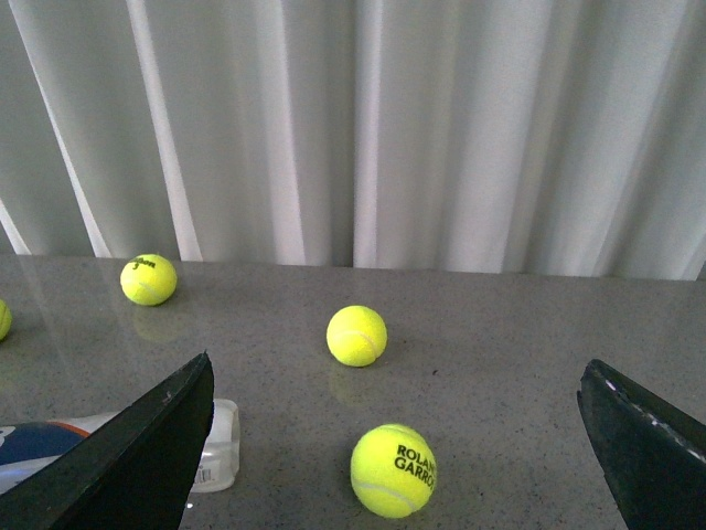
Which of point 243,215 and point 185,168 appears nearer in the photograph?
point 185,168

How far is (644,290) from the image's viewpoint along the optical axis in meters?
0.657

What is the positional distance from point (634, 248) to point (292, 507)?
2.155ft

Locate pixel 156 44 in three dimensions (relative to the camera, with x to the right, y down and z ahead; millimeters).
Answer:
(-242, -277, 534)

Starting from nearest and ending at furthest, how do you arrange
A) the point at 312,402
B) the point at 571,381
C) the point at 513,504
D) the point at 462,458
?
the point at 513,504 → the point at 462,458 → the point at 312,402 → the point at 571,381

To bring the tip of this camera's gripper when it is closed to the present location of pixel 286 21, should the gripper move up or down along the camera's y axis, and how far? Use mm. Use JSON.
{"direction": "up", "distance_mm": 314}

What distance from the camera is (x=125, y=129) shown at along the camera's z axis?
643mm

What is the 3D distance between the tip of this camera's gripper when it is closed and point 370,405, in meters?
0.370

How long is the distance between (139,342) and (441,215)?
1.520 feet

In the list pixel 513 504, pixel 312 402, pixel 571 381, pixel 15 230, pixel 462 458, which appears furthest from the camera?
pixel 15 230

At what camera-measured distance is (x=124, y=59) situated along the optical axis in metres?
0.586

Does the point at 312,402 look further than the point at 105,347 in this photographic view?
No

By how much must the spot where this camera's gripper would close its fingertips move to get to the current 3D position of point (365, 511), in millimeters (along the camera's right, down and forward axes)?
(2, 172, 251)

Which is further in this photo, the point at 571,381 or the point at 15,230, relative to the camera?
the point at 15,230

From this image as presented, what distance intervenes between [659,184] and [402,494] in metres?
0.605

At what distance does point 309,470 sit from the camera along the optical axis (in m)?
0.384

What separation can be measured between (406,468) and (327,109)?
0.462m

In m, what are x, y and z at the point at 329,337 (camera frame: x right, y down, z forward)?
(-0.027, 0.074, 0.489)

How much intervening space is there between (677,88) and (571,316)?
0.324 m

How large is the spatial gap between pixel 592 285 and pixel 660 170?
18.9 cm

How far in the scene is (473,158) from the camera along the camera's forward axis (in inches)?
24.27

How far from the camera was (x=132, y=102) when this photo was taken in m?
0.617

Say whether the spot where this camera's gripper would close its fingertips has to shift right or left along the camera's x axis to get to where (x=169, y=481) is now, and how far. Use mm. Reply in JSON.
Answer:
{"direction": "left", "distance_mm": 42}

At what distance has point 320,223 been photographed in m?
0.680

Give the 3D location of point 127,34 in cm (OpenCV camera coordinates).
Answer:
(-29.4, -30.6, 56.6)

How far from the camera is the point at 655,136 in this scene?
23.53 inches

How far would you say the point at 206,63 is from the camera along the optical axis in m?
0.576
